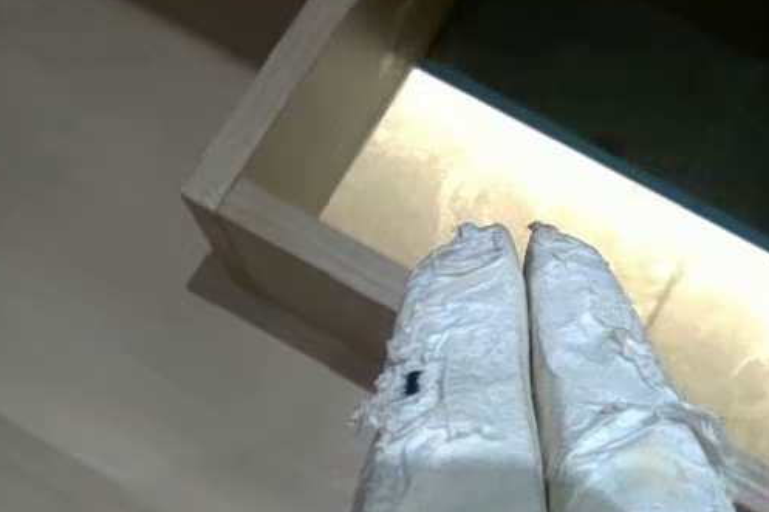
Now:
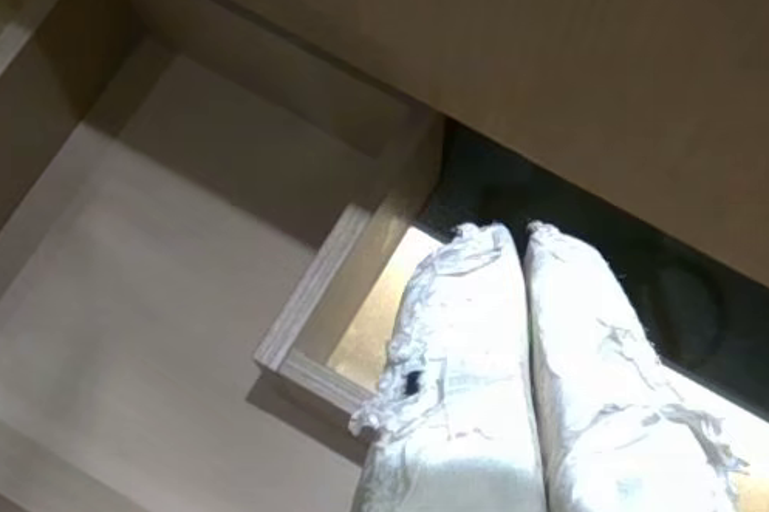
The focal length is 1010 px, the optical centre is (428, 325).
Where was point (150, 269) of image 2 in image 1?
[57, 113]
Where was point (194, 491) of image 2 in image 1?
[109, 412]
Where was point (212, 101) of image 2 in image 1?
out of view
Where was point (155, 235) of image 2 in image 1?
[65, 68]
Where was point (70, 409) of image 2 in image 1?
out of view
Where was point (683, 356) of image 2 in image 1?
out of view
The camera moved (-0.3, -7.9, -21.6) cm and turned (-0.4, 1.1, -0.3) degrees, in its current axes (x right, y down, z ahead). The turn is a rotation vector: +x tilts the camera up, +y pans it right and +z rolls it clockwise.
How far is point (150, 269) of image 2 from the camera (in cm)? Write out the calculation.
Same point in image 1: (57, 113)
Lens distortion: small
With the camera's turn undone = (57, 113) rotated by (0.4, -1.1, 0.3) degrees = (35, 102)
Disparity in y = 102 - 269 = -167 px
Pixels from centre = 102 - 325 = -223 px
Depth = (focal length * move down - pixels from centre * move ahead) / disparity = (1010 * (-7.9) - (-223) * (-21.6)) / (-167) = (-7979 - 4816.8) / (-167) = -12795.8 / (-167) = 76.6 cm
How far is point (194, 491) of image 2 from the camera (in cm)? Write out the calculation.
Same point in image 1: (109, 412)
Lens distortion: small
With the camera's turn undone = (109, 412) rotated by (0.4, -1.1, 0.3) degrees = (87, 404)
Disparity in x = 87 - 194 = -107 px
Pixels from centre = 87 - 428 = -341 px
Depth = (focal length * move right - pixels from centre * move ahead) / disparity = (1010 * (-0.3) - (-341) * (-21.6)) / (-107) = (-303 - 7365.6) / (-107) = -7668.6 / (-107) = 71.7 cm
